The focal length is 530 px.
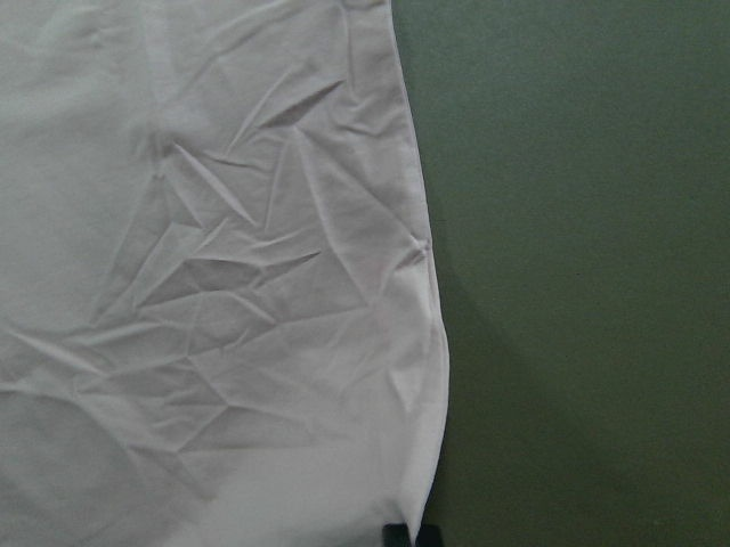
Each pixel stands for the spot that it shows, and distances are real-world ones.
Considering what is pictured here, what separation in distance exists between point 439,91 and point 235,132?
91 mm

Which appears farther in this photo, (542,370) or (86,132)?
(86,132)

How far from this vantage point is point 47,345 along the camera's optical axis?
0.800 feet

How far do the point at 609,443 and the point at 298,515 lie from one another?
0.131 meters

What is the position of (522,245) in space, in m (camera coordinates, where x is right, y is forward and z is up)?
(0.064, 0.216, 0.011)

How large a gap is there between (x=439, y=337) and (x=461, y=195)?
60 mm

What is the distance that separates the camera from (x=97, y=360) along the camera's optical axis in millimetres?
240

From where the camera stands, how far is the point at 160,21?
0.800 ft

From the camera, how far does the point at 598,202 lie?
0.212 metres

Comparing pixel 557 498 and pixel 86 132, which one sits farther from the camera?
pixel 86 132

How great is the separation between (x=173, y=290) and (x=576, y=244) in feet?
0.568

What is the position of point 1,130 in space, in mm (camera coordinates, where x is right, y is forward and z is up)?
(-175, 252, 68)

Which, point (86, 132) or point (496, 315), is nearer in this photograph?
point (496, 315)

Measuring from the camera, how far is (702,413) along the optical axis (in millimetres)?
203

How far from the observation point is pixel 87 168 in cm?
24.5

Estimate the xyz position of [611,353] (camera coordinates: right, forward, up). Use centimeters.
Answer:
(9.7, 20.9, -3.3)

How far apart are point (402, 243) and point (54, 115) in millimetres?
176

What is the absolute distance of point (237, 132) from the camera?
0.235 meters

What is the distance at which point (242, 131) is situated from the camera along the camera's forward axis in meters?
0.235

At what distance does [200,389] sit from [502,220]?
149 millimetres

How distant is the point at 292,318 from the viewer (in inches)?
8.97
